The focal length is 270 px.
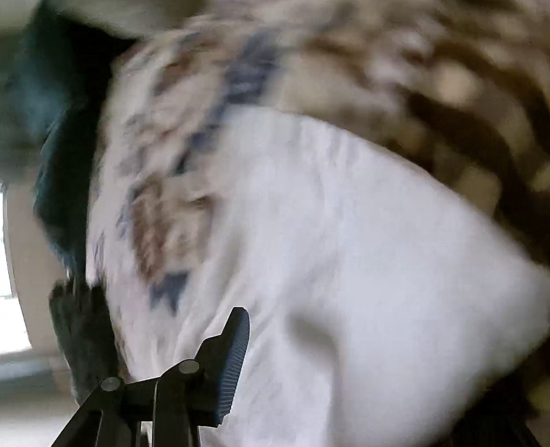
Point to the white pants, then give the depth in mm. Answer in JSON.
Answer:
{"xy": [367, 281], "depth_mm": 141}

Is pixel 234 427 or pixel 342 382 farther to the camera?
pixel 234 427

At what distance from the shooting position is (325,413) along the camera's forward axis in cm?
15.1

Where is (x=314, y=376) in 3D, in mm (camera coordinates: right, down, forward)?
(26, 103, 161)

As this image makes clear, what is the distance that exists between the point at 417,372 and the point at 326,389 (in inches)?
2.62

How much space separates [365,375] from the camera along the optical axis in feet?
0.43

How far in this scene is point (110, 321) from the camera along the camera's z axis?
1.742 feet

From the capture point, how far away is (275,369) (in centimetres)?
18.4

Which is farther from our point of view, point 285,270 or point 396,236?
point 285,270

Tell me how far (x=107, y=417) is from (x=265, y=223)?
0.16 m

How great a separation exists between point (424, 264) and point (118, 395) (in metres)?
0.14

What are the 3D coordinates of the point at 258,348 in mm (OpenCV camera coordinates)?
(-14, 98, 196)

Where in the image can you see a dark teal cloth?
(50,92)

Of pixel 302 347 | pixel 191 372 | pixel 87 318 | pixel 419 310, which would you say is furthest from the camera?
pixel 87 318

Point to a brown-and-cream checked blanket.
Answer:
(516, 114)

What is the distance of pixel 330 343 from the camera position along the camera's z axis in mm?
153

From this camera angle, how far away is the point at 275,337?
0.18 m

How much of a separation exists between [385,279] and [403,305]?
18 mm

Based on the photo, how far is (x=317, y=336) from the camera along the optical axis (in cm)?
16.0

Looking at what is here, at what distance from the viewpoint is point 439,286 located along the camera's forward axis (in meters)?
0.11
